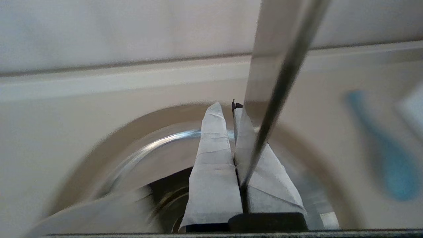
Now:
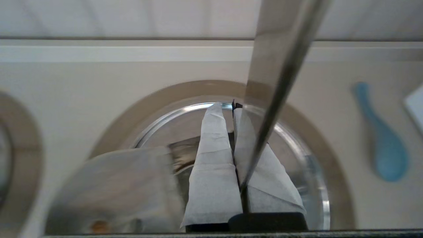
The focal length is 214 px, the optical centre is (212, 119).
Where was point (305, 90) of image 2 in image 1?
[292, 104]
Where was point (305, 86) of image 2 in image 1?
[292, 100]
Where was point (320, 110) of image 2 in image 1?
[312, 126]
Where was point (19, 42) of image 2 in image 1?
out of view
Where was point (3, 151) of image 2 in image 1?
out of view
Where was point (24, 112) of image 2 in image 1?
out of view
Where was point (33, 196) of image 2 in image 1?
out of view
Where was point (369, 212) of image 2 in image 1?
out of view
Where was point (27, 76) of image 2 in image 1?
out of view
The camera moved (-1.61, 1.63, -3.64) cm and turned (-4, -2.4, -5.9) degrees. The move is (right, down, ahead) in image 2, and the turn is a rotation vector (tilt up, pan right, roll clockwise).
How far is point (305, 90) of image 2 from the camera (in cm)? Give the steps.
Same point in image 1: (292, 104)
Lens distortion: small
Corrected for the turn = (292, 104) rotated by (4, 2.4, 5.9) degrees = (305, 98)
Parallax in y = 98 - 90 = 8 px, too small to triangulate
Depth by eye ≈ 32.2 cm
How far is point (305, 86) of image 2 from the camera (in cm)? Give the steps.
Same point in image 1: (292, 100)
Lens distortion: small
Corrected for the turn = (292, 100) rotated by (4, 2.4, 5.9) degrees = (305, 93)
Parallax in y = 93 - 86 = 7 px, too small to triangulate
Depth by eye ≈ 32.5 cm
